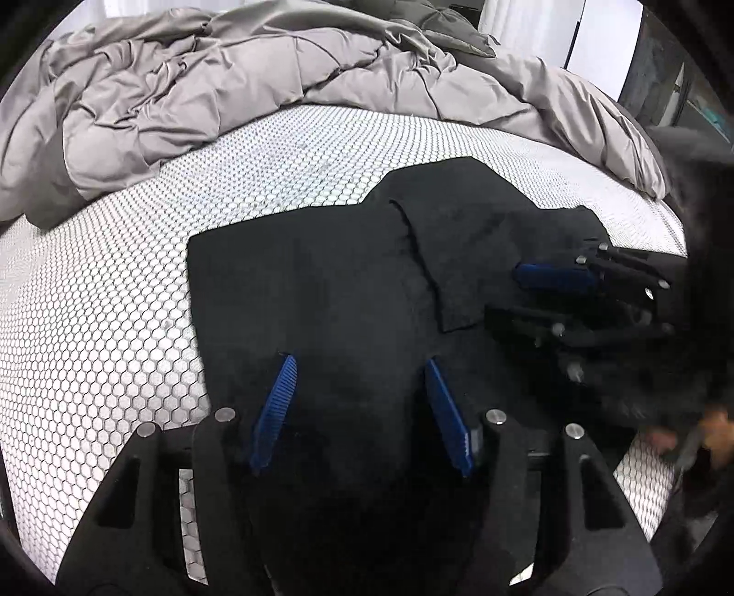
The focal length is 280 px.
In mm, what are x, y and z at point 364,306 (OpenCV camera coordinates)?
(3, 7, 152)

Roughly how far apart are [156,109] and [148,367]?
1.471 ft

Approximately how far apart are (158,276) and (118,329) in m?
0.056

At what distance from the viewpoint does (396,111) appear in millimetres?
406

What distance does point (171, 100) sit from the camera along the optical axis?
0.313 meters

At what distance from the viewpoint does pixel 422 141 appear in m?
0.394

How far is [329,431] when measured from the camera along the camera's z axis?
0.377 feet

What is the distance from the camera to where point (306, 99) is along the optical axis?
0.408 metres

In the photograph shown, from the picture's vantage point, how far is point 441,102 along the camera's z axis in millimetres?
399

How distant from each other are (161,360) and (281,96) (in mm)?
450

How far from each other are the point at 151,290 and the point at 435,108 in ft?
1.607

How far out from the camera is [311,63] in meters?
0.369

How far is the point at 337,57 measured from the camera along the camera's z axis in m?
0.378

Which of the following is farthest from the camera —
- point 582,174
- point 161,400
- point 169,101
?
point 582,174

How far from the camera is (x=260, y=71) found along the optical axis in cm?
34.4

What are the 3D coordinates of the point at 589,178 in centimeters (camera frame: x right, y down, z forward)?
(52.6, -26.3, 44.3)

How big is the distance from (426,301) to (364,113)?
16.68 inches

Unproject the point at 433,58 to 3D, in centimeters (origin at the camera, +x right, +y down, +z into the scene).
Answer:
(14.3, -45.3, 38.9)

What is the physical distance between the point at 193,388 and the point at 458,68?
0.635 m

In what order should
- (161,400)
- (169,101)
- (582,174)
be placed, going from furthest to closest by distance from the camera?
1. (582,174)
2. (169,101)
3. (161,400)

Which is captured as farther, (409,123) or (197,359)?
(409,123)

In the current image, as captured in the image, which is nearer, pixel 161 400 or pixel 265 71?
pixel 161 400

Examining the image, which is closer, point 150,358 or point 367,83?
point 150,358
